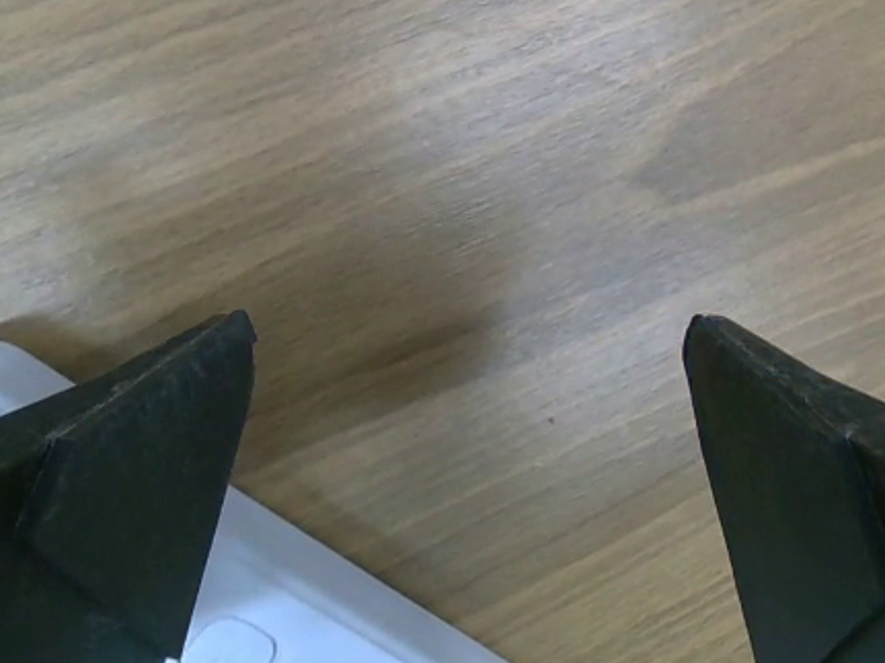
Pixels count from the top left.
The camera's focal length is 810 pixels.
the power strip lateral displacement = 0.033 meters to the left
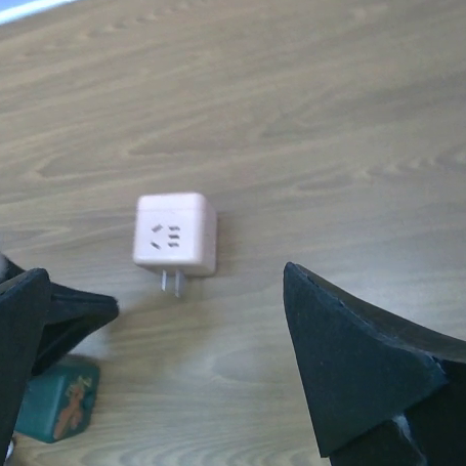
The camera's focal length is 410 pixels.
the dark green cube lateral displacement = 0.084 meters to the left
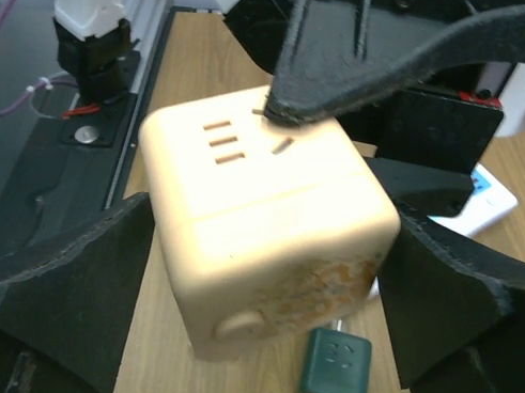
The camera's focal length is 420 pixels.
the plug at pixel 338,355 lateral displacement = 0.061 meters to the right
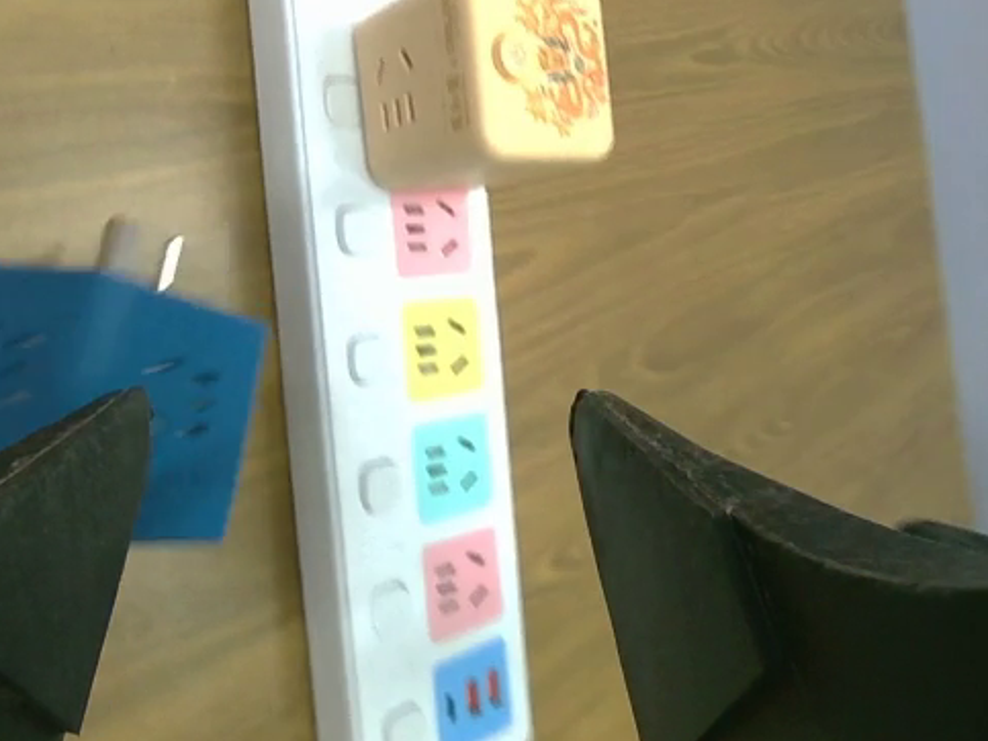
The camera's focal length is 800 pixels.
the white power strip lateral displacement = 0.005 meters to the right
